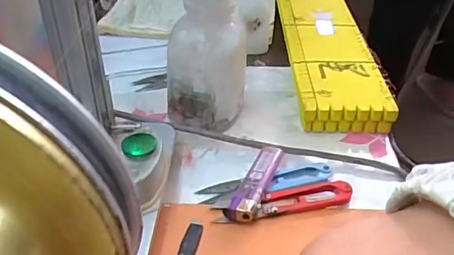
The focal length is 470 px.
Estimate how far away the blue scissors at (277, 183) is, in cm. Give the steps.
Edge pixels: (197, 194), (330, 168)
True span across the line of sight ≈ 10.2 cm
Apparent span = √((330 - 197)² + (194 - 168)²) = 136 px
Depth = focal length × true span / apparent span = 470 × 10.2 / 136 = 35.2 cm
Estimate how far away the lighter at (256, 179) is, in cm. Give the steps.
Edge pixels: (279, 148), (233, 221)
True span across the line of sight ≈ 6.3 cm
Apparent span = √((279 - 233)² + (221 - 148)²) = 86 px
Depth = focal length × true span / apparent span = 470 × 6.3 / 86 = 34.4 cm
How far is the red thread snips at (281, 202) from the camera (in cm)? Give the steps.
Edge pixels: (211, 208), (349, 184)
True span across the line of sight ≈ 9.9 cm
Apparent span = √((349 - 211)² + (208 - 184)²) = 140 px
Depth = focal length × true span / apparent span = 470 × 9.9 / 140 = 33.2 cm
